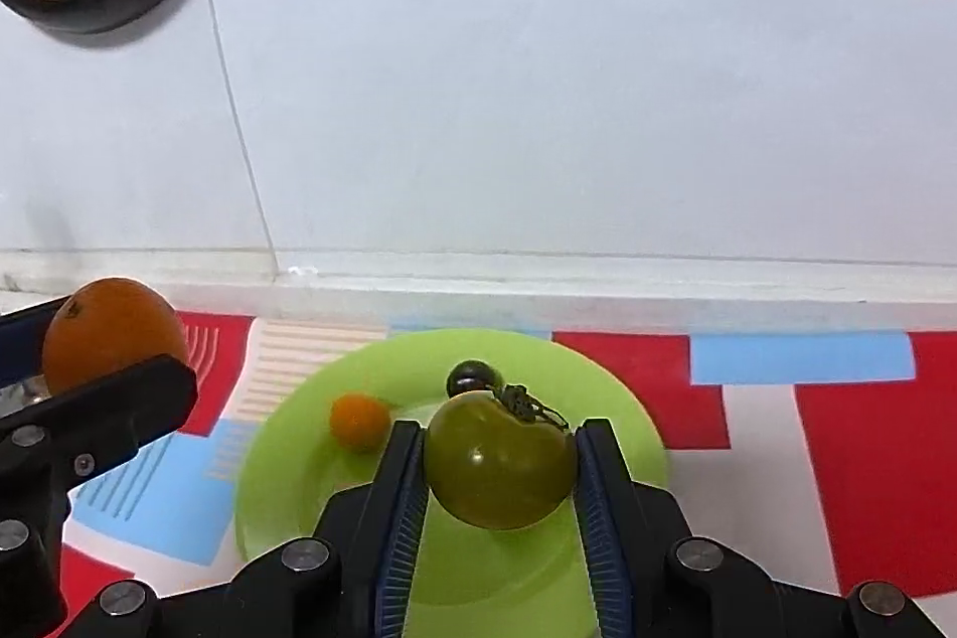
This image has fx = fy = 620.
Q: Of the small orange fruit located at (108, 326) and the green tomato, which is a longer way from the camera?
A: the small orange fruit
Q: How much jaw opening does the green tomato require?
A: 2.8 centimeters
